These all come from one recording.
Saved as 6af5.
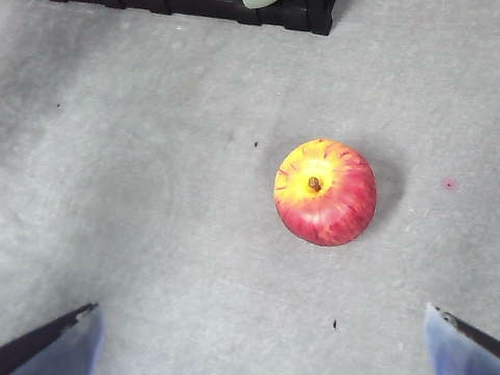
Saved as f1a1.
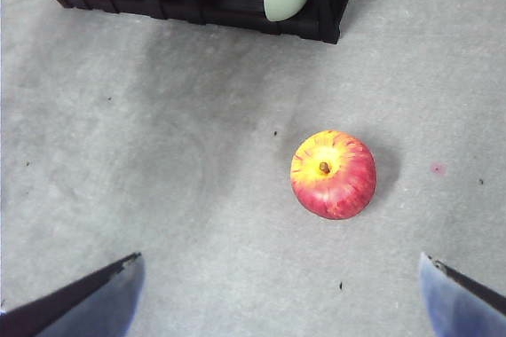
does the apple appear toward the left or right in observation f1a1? right
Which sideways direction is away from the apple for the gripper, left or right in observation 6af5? left
